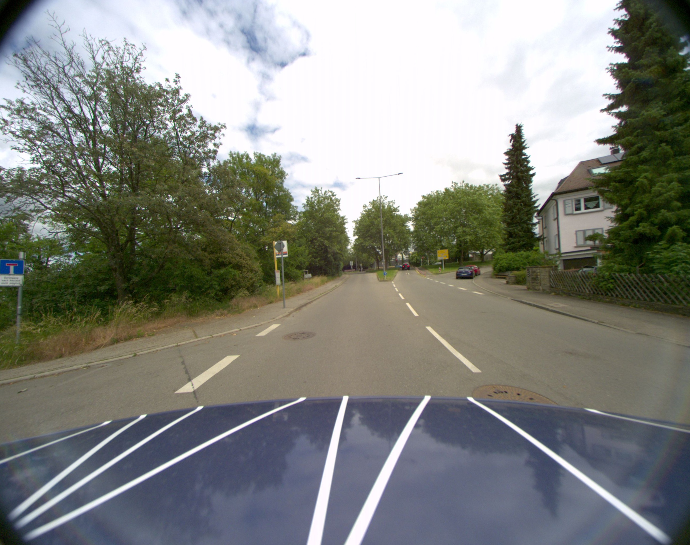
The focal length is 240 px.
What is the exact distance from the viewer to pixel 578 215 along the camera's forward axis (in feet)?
68.2

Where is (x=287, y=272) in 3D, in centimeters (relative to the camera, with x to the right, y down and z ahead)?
(-508, -22, 2094)

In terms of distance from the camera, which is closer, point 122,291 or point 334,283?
point 122,291

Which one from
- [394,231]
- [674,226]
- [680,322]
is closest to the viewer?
[680,322]

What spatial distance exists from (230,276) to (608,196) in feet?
49.4

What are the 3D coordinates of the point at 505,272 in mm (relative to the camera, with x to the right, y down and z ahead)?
(15548, -271, 23660)

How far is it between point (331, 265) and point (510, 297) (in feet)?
88.5

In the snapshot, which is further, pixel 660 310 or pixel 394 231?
pixel 394 231

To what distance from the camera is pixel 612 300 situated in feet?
27.3

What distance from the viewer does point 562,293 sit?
10905mm

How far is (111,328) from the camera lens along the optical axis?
269 inches

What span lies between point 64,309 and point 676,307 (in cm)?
1787

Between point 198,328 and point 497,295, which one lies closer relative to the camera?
point 198,328

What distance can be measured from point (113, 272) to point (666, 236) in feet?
58.1

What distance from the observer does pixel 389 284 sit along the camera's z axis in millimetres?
24489

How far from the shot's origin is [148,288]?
31.3 ft

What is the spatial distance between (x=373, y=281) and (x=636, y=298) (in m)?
23.3

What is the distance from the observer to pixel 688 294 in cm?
617

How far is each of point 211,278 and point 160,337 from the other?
16.8ft

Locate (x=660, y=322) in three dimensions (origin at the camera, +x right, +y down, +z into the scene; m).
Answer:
(8.06, 1.21, 6.22)

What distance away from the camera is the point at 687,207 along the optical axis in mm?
7612

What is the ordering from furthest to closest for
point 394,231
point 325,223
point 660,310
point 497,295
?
point 394,231 > point 325,223 > point 497,295 > point 660,310

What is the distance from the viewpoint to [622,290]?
8.03 metres
